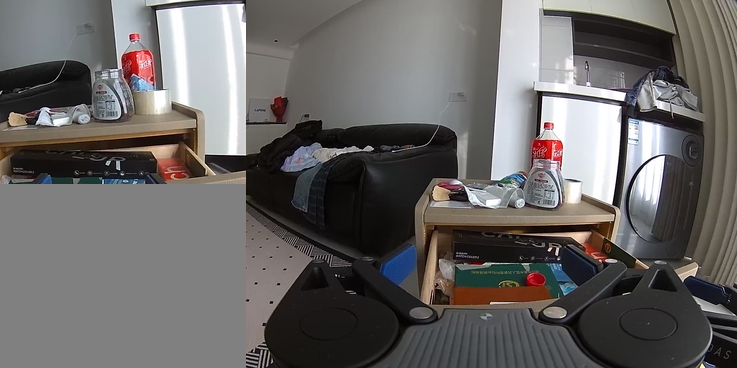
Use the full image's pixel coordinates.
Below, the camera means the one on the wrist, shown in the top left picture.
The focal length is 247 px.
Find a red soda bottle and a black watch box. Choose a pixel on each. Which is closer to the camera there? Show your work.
Red soda bottle: at (138, 60), depth ≈ 63.7 cm
Black watch box: at (84, 164), depth ≈ 44.0 cm
Compare the depths: 44.0 < 63.7
Closer to the camera: black watch box
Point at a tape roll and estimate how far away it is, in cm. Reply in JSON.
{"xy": [152, 101], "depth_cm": 54.3}
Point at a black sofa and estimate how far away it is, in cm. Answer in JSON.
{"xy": [23, 104], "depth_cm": 120.7}
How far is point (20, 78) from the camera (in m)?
1.939
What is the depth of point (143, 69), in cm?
64.0
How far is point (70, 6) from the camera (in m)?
1.976
